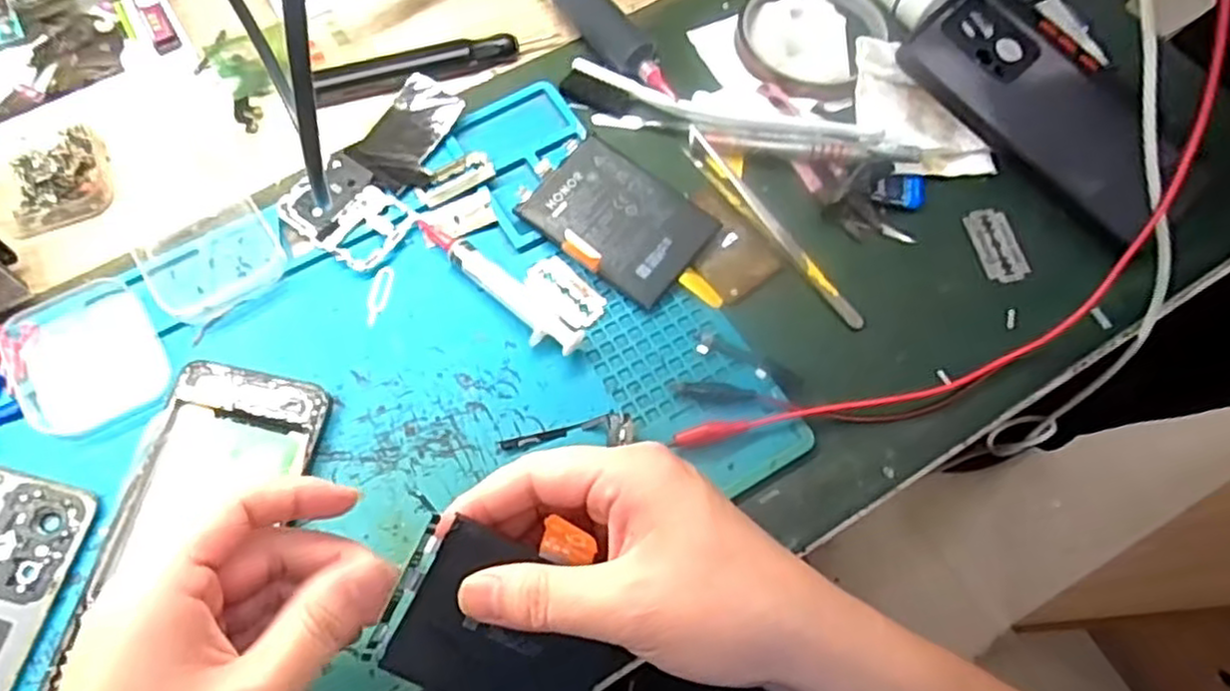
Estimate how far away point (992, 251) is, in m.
0.378
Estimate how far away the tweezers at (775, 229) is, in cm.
37.9
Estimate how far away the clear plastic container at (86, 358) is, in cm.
34.8
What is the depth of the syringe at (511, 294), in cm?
36.2
